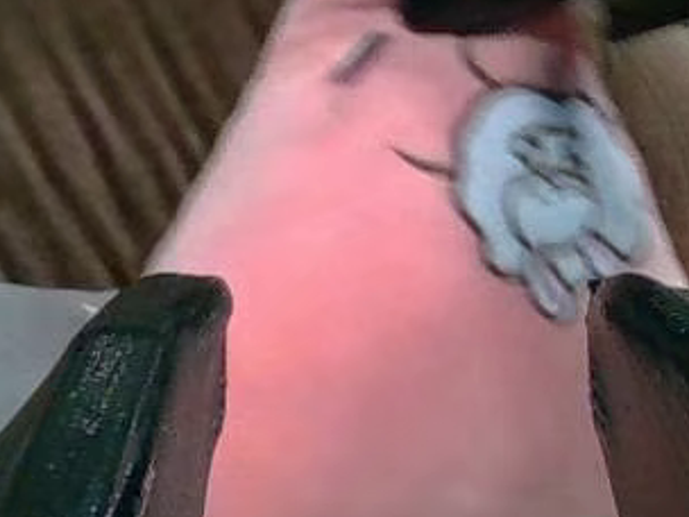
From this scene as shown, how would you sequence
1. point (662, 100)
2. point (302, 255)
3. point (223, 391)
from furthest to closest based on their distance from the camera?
point (662, 100)
point (302, 255)
point (223, 391)

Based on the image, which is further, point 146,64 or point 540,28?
point 146,64

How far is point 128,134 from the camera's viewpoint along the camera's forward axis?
675 millimetres

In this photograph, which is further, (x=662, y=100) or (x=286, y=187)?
(x=662, y=100)

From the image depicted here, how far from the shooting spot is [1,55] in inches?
25.14

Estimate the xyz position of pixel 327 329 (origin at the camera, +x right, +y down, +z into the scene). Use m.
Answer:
(-0.006, 0.024, 0.318)

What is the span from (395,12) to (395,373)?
0.442 feet

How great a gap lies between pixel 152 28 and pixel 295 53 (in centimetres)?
36.1

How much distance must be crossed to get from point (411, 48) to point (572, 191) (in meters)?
0.083

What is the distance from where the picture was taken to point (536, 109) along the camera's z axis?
356mm

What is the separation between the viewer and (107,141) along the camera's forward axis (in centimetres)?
66.9

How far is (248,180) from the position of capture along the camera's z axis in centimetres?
32.9

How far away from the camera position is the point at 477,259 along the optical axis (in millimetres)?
343

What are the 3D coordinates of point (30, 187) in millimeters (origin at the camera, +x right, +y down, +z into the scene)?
(-221, -50, 647)

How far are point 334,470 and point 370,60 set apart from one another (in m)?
0.149

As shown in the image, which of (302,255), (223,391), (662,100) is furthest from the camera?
(662,100)

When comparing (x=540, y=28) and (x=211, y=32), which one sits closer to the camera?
(x=540, y=28)

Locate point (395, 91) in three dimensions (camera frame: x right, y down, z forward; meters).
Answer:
(0.019, -0.062, 0.342)

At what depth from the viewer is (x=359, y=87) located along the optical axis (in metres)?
0.342

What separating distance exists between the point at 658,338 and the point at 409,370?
0.246 metres

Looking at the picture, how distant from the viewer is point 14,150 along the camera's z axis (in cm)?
64.1

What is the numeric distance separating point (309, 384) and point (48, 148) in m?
0.409

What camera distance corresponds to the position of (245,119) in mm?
344
